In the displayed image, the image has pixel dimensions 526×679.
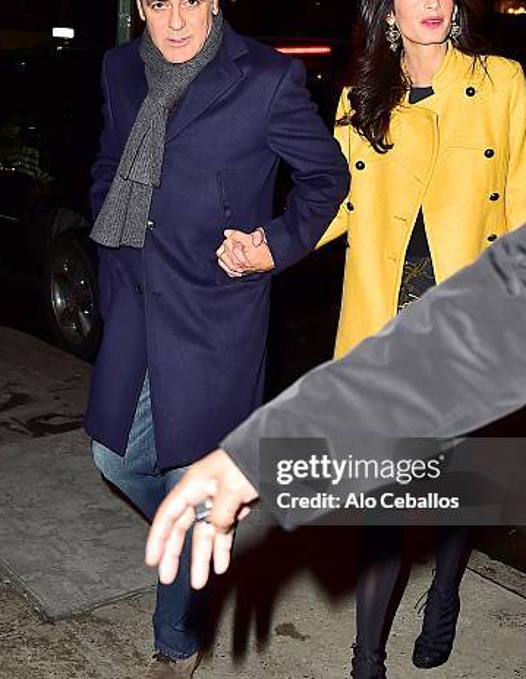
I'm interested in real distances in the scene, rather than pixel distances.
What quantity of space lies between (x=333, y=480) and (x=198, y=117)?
1691 millimetres

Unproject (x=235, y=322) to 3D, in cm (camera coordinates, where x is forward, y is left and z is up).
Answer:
(310, 8, 5)

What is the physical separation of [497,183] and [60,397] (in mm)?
3481

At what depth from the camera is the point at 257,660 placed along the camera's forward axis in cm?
340

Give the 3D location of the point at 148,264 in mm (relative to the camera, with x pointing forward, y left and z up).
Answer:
(3057, 324, 214)

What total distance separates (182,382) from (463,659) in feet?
4.22

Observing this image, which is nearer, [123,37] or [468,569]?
[468,569]

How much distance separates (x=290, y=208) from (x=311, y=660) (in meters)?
1.43

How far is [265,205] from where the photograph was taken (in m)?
3.13

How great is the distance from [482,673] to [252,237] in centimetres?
153

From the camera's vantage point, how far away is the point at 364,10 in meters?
3.30

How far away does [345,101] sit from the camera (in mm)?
3296

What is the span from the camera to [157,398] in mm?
3096

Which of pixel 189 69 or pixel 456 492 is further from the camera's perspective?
pixel 456 492

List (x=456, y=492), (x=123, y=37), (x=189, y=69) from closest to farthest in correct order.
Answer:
(x=189, y=69) → (x=456, y=492) → (x=123, y=37)

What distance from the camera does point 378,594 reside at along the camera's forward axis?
3039 millimetres

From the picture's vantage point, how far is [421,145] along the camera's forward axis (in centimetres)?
312

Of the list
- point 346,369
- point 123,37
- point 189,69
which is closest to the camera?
point 346,369

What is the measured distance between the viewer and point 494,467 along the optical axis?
3.53m

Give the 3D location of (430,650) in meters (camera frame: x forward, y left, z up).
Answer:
(3.37, -0.52, -0.98)

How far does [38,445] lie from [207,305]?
2.41 metres

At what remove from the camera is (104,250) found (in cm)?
318

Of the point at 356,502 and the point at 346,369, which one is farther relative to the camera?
the point at 356,502
